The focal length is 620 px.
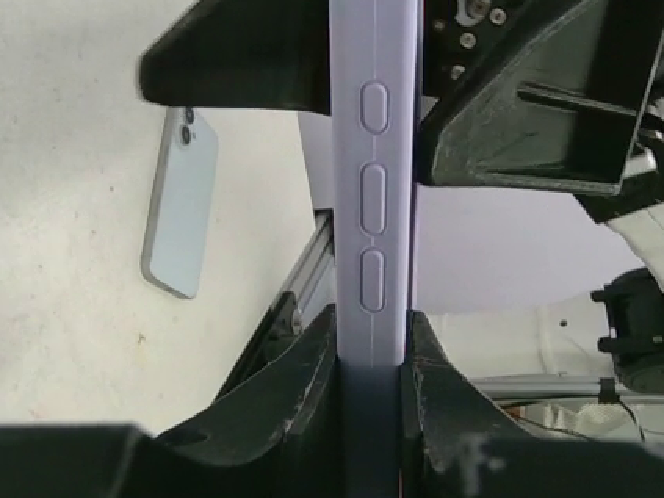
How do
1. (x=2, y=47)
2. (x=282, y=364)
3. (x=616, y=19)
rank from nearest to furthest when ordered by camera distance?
(x=282, y=364) < (x=616, y=19) < (x=2, y=47)

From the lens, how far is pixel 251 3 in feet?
0.50

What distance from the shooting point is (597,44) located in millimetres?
167

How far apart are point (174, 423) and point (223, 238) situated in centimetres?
16.7

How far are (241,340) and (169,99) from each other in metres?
0.46

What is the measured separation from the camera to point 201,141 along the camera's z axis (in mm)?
510

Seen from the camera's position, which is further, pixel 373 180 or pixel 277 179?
pixel 277 179

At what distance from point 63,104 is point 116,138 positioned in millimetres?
51

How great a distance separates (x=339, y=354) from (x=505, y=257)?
802 mm

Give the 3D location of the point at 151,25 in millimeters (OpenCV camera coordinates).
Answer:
(-130, -161, 458)

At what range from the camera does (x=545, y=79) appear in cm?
16.4

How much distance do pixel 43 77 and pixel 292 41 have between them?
24.3 cm

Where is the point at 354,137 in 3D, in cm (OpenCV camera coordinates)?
(0.4, -1.7, 9.1)

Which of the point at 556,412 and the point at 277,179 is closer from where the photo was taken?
the point at 277,179

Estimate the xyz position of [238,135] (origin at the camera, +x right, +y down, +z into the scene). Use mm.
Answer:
(-88, -109, 603)

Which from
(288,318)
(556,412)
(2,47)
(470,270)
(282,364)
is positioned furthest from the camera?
(470,270)

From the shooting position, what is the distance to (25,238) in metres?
0.33

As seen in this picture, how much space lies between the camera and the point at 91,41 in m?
0.39

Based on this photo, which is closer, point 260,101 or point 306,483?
point 306,483

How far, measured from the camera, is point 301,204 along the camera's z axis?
781 mm

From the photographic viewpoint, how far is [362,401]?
0.356 ft

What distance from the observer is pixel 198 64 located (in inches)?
6.05

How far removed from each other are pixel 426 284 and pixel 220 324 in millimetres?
434
